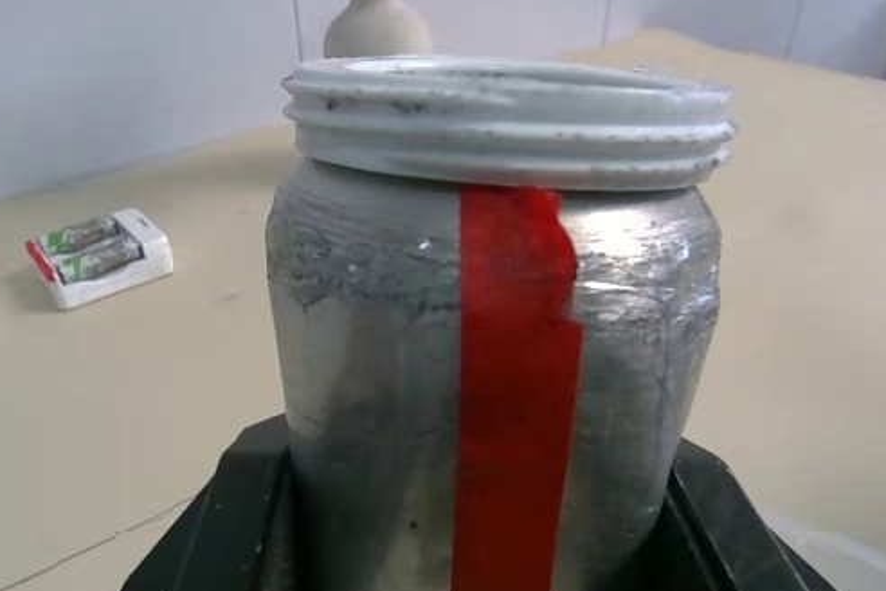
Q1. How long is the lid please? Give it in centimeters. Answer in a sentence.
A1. It measures roughly 3.9 cm.

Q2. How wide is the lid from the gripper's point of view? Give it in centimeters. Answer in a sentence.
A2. I'd put it at 1.0 cm.

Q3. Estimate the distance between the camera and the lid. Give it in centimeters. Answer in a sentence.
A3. Its depth is about 5.7 cm.

